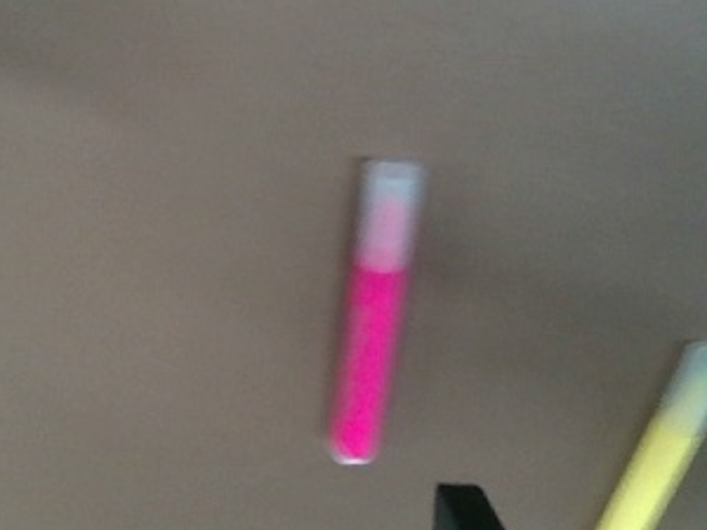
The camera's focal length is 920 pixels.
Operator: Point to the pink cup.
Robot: No pink cup in view.
Operator: is there a pink marker here
Robot: Yes.
Operator: In three-dimensional space, how far apart are point (309, 519) and point (552, 486) in centimetres? Digits only.
Robot: 10.1
Operator: In the actual world, point (486, 36) is how far from point (243, 67) in centimetres? Digits only.
Robot: 7.1
